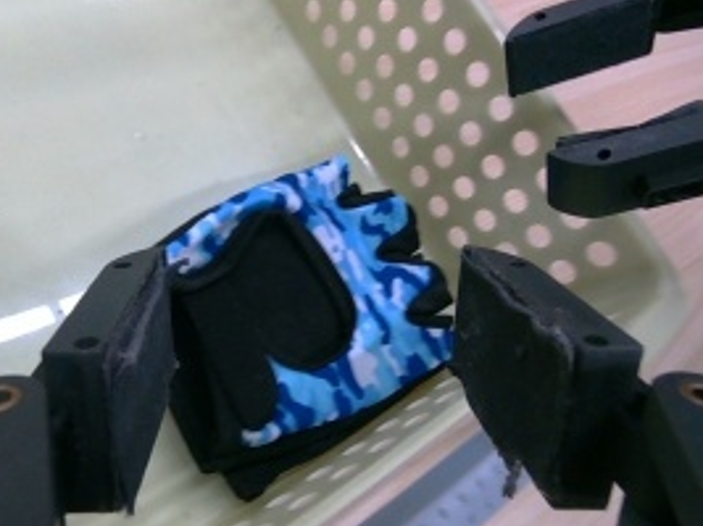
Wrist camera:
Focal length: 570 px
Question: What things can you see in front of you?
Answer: Camouflage glove, pale basket, black gripper parts

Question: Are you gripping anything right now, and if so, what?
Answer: Nothing, your jaws look open

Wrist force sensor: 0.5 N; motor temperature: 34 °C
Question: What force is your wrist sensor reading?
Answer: 0.5 N

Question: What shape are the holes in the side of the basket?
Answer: The holes are round.

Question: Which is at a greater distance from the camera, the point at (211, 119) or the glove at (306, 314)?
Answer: The point at (211, 119).

